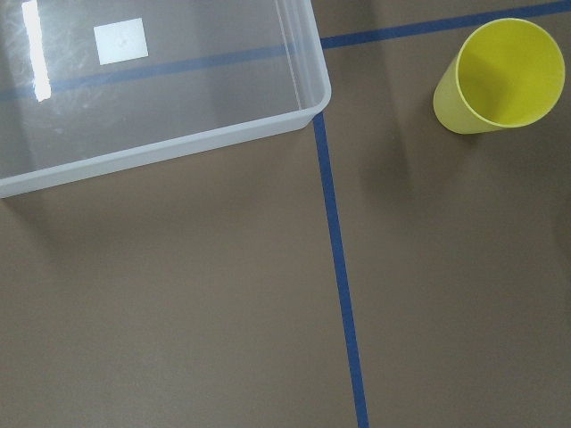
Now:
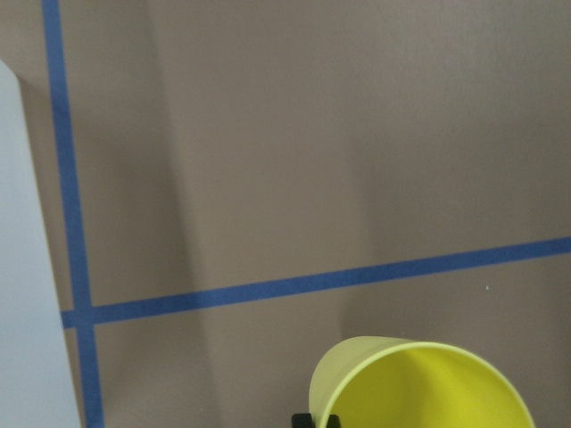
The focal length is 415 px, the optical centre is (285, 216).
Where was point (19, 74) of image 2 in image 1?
out of view
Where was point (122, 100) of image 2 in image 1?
out of view
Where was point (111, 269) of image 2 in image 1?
[326, 15]
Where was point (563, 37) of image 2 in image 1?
out of view
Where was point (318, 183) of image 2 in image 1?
out of view
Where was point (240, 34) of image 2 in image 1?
out of view
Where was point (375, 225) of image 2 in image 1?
out of view
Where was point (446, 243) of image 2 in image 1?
out of view
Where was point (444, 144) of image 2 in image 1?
out of view
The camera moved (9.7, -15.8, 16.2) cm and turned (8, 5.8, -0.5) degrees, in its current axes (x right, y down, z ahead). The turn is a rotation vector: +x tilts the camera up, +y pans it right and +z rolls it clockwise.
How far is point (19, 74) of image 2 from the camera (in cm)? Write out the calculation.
In image 1: out of view, so can't triangulate
Estimated depth ≈ 24.1 cm
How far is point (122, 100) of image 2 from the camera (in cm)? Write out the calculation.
In image 1: out of view, so can't triangulate
Estimated depth ≈ 24.5 cm
